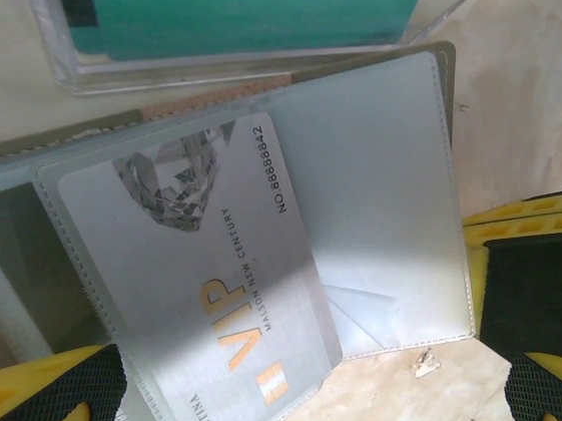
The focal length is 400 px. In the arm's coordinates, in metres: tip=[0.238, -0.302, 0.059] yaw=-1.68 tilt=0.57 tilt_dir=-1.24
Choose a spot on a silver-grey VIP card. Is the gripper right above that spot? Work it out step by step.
Silver-grey VIP card: at (199, 284)
Spot straight below the gripper: (273, 327)
Error right in the picture ≈ -0.021 m
Error up in the picture ≈ 0.018 m
Picture right, in the arm's axes = (cos(yaw), sin(yaw)) = (cos(-1.68), sin(-1.68)) = (-0.109, -0.994)
Picture up, in the arm's axes = (-sin(yaw), cos(yaw)) = (0.994, -0.109)
Move = error right * picture right + error up * picture up = -0.021 * (-0.109, -0.994) + 0.018 * (0.994, -0.109) = (0.020, 0.019) m
New position = tip + move = (0.238, -0.302) + (0.020, 0.019) = (0.258, -0.283) m
Distance to move = sqrt(0.020^2 + 0.019^2) = 0.028 m
Lined up (within 0.02 m)? 0.028 >= 0.02, so no
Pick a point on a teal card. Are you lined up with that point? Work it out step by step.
Teal card: at (239, 16)
Spot straight below the gripper: (273, 327)
Error right in the picture ≈ -0.006 m
Error up in the picture ≈ 0.083 m
Picture right, in the arm's axes = (cos(yaw), sin(yaw)) = (cos(-1.68), sin(-1.68)) = (-0.109, -0.994)
Picture up, in the arm's axes = (-sin(yaw), cos(yaw)) = (0.994, -0.109)
Move = error right * picture right + error up * picture up = -0.006 * (-0.109, -0.994) + 0.083 * (0.994, -0.109) = (0.083, -0.003) m
New position = tip + move = (0.238, -0.302) + (0.083, -0.003) = (0.321, -0.305) m
Distance to move = sqrt(0.083^2 + (-0.003)^2) = 0.083 m
Lined up (within 0.02 m)? 0.083 >= 0.02, so no
